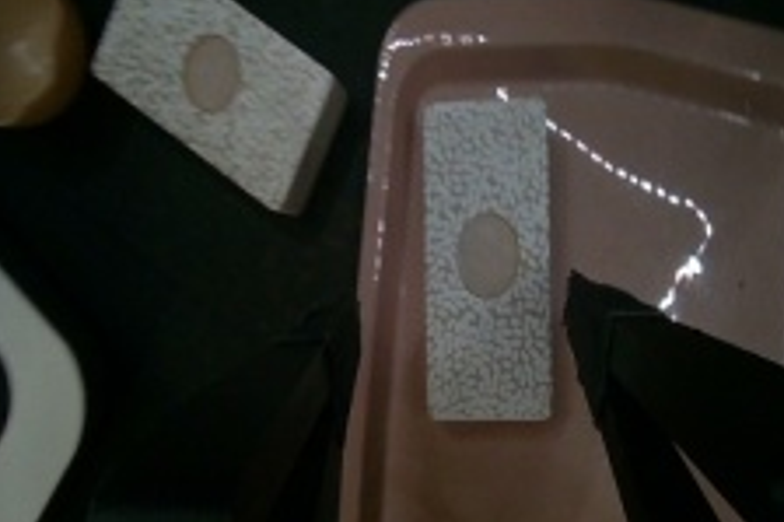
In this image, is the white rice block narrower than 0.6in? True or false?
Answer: False.
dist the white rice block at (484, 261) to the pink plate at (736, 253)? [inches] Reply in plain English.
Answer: 3.2in
